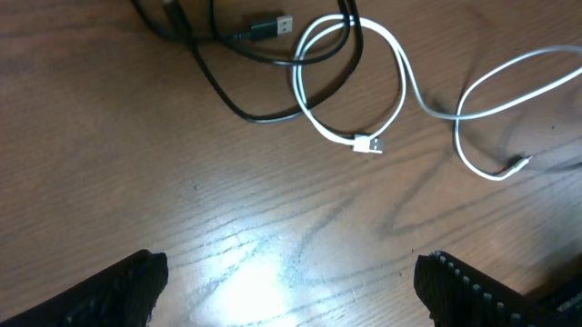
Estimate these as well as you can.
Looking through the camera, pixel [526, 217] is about 313 mm away.
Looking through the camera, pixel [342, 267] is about 265 mm away.
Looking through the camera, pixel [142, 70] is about 210 mm away.
